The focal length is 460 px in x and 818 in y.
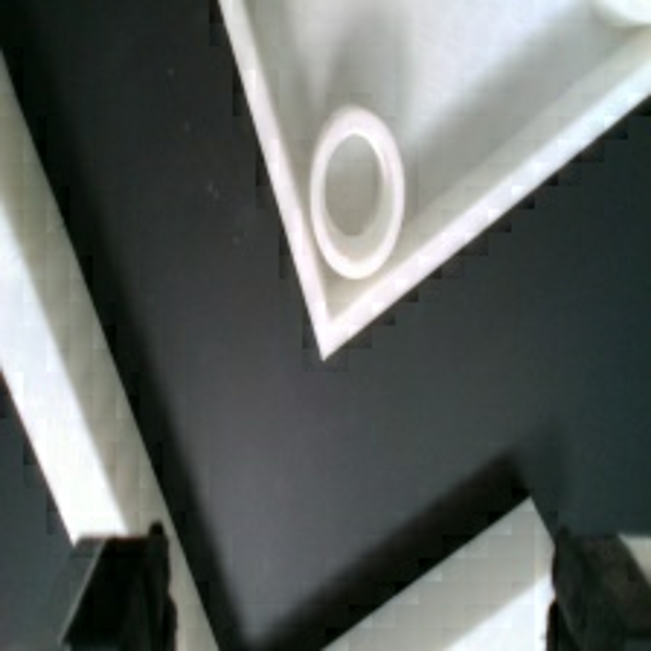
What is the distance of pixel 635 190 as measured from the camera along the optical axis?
0.19 m

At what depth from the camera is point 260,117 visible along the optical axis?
5.85 inches

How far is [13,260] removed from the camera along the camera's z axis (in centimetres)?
16.5

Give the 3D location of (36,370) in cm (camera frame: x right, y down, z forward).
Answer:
(-10.8, 1.0, 17.0)

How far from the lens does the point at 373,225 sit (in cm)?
17.1

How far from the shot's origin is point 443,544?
21.2 centimetres

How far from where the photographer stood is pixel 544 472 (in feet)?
0.68

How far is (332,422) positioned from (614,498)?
13.3cm

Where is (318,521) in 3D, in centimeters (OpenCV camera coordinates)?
(-0.5, 5.1, 20.6)

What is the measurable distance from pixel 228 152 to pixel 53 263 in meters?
0.07

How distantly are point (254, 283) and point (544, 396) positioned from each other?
12.9cm

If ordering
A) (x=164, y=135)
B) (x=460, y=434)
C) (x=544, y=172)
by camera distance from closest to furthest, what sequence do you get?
(x=544, y=172) → (x=164, y=135) → (x=460, y=434)

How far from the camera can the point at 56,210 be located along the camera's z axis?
7.05 inches

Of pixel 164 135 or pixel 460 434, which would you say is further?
pixel 460 434

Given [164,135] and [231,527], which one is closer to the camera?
[164,135]

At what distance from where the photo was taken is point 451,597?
19.5 centimetres

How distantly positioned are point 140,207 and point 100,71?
31 mm

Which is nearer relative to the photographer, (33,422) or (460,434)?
(33,422)

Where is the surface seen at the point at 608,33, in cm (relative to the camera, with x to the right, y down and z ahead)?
(10.6, -6.1, 17.5)

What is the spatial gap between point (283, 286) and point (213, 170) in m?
0.04

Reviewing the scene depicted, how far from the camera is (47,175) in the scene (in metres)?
0.18

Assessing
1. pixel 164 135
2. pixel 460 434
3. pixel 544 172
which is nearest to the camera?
pixel 544 172
